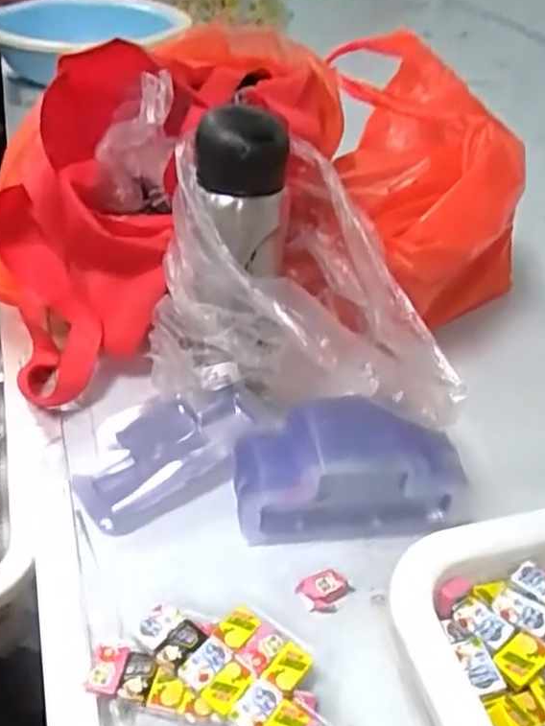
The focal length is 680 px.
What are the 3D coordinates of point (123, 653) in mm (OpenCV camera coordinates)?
(-79, 153, 352)

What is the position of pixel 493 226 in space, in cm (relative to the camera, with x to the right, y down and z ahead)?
(17.2, -10.6, 53.2)

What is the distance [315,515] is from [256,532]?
0.131 feet

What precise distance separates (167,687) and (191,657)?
19mm

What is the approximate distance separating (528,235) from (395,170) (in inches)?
46.53

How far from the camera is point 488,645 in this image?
1.037 feet

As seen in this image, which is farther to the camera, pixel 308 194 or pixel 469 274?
pixel 469 274

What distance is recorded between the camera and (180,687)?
13.58 inches

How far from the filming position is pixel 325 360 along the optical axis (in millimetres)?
402

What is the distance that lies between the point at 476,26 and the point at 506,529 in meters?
1.211

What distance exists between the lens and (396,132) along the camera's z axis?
64.0 cm

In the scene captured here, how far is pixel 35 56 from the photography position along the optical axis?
0.919m

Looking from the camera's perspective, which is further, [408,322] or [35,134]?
[35,134]

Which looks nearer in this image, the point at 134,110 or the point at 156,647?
the point at 156,647

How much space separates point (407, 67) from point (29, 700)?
0.691m

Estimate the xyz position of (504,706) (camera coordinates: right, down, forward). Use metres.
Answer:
(0.102, 0.152, 0.296)

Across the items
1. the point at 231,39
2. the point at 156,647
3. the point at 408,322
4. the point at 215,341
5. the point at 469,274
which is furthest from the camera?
the point at 469,274

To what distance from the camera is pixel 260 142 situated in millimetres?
413

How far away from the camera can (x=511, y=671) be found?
308 millimetres

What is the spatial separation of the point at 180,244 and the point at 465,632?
282 mm

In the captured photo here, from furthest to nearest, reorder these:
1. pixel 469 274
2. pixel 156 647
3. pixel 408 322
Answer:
pixel 469 274, pixel 408 322, pixel 156 647

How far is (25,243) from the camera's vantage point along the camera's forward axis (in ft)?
1.799

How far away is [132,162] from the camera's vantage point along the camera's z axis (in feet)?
1.779
